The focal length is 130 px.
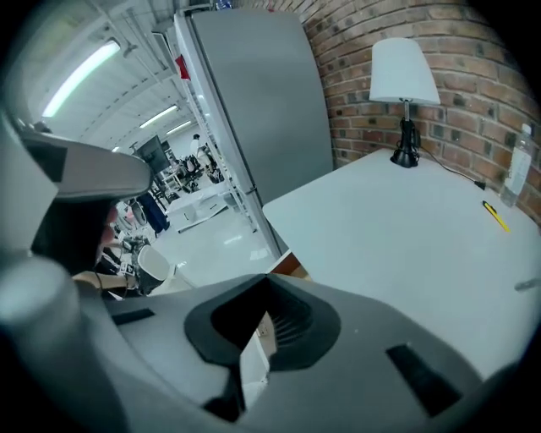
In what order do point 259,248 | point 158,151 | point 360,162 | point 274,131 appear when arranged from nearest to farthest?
point 360,162 < point 274,131 < point 259,248 < point 158,151

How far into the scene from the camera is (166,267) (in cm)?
69.6

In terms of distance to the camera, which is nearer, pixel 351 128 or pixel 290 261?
pixel 290 261

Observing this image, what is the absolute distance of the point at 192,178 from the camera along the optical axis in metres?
4.05

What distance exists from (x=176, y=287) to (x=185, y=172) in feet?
14.49

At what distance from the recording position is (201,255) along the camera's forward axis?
1.34 m

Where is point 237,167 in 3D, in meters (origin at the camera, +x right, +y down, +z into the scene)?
(-0.120, -0.179, 0.480)

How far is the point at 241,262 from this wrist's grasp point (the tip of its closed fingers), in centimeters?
111.3

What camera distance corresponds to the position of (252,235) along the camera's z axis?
1344mm

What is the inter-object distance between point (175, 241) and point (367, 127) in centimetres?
243.8

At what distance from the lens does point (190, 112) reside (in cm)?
321.0

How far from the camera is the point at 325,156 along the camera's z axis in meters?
0.63

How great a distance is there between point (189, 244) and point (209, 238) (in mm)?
333

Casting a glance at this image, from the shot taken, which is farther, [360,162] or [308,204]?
[360,162]

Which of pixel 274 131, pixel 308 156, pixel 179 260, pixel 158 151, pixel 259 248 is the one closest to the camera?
pixel 274 131

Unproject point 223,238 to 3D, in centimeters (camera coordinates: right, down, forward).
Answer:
(-51.8, 30.3, 144.5)

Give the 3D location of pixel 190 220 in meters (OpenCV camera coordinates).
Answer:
(-1.211, 0.115, 1.844)

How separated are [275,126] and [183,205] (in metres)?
1.84

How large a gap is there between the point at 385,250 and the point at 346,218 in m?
0.09

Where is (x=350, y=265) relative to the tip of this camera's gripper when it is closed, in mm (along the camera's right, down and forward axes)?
(115, 16, 40)

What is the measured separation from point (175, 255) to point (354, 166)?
2017mm

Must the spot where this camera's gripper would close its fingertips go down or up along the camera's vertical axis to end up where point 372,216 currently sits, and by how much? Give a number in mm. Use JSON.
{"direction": "up", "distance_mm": 46}

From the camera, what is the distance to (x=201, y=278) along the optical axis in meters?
1.09

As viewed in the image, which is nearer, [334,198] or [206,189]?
[334,198]

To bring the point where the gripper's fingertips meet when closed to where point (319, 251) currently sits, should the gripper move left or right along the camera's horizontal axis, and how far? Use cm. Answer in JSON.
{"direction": "right", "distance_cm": 8.2}

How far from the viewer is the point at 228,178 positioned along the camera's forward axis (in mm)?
1028

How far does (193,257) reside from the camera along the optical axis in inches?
53.29
